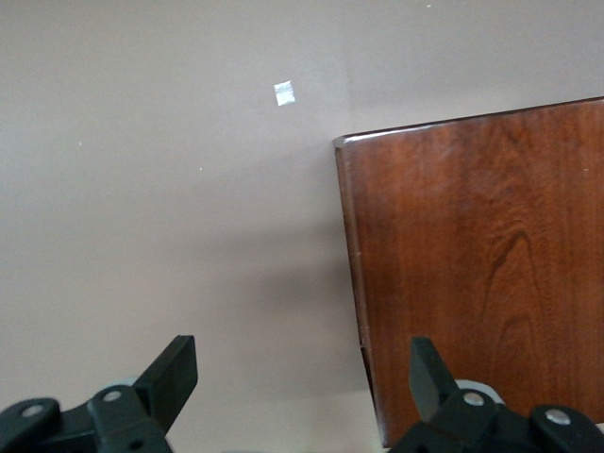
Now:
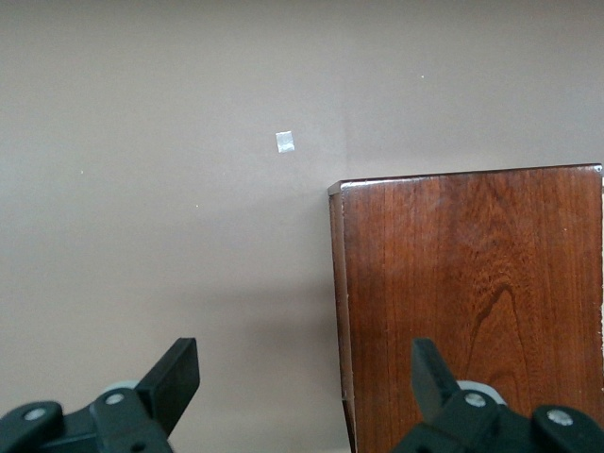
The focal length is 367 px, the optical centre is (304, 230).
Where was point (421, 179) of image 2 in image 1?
[430, 127]
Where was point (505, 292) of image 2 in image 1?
[520, 238]
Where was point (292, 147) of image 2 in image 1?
[292, 99]
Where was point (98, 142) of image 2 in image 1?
[92, 111]
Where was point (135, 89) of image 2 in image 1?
[121, 48]
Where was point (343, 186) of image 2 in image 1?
[347, 141]
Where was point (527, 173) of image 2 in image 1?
[545, 111]
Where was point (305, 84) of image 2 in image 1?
[301, 27]
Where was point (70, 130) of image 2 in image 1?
[61, 100]
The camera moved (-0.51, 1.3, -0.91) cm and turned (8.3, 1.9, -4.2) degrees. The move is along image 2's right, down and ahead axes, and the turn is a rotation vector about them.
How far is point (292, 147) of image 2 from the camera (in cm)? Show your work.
Match in image 1: (292, 99)
Lens distortion: small
Without the rotation = (292, 99) rotated by (-8.3, -1.9, 4.2) degrees = (288, 155)
Parallax in y = 155 - 147 = 8 px, too small to triangulate
Estimated depth ≈ 55.5 cm
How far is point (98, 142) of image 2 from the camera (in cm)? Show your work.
Match in image 1: (92, 111)
Lens distortion: small
Without the rotation = (92, 111) rotated by (-8.3, -1.9, 4.2) degrees = (91, 151)
Parallax in y = 151 - 142 = 9 px, too small to triangulate
Estimated depth ≈ 55.4 cm
